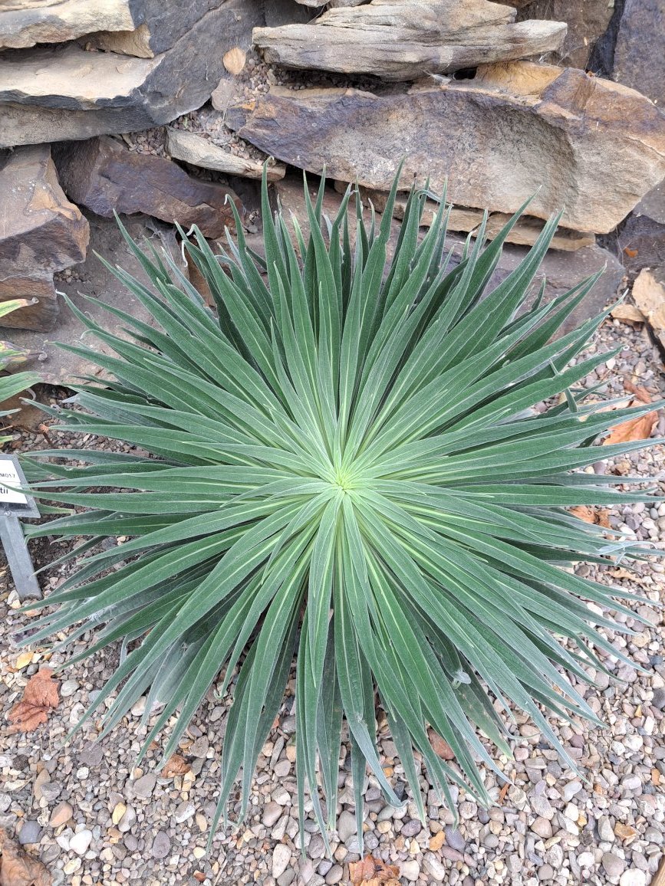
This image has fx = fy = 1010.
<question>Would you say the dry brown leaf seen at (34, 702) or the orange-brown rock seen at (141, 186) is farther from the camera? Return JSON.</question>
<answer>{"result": "orange-brown rock"}</answer>
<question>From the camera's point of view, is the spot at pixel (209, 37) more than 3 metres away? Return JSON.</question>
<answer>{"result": false}</answer>
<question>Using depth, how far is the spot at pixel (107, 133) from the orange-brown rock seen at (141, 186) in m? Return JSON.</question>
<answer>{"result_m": 0.09}</answer>
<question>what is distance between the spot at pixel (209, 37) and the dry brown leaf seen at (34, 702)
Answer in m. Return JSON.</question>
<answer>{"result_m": 0.88}</answer>
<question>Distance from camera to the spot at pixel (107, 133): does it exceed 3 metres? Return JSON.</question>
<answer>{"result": false}</answer>
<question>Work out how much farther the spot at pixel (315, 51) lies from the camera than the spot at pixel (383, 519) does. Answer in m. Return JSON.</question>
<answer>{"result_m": 0.29}</answer>
